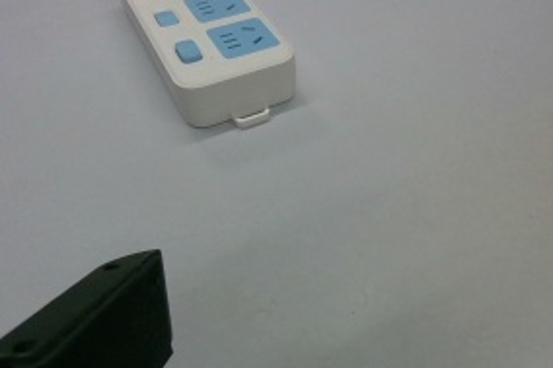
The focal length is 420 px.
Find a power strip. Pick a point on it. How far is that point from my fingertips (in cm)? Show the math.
Where the fingertips would meet: at (373, 258), depth ≈ 11.2 cm
Power strip: at (221, 53), depth ≈ 23.8 cm
Ahead = object depth − fingertip depth = 23.8 − 11.2 = 12.6 cm
Right of the fingertips ≈ -7.4 cm
Down from the fingertips ≈ -10.9 cm
Distance = √(ahead² + right² + down²) = √(12.6² + (-7.4)² + (-10.9)²) = 18.2 cm
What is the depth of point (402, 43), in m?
0.30
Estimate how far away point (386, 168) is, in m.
0.23
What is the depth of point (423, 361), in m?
0.17
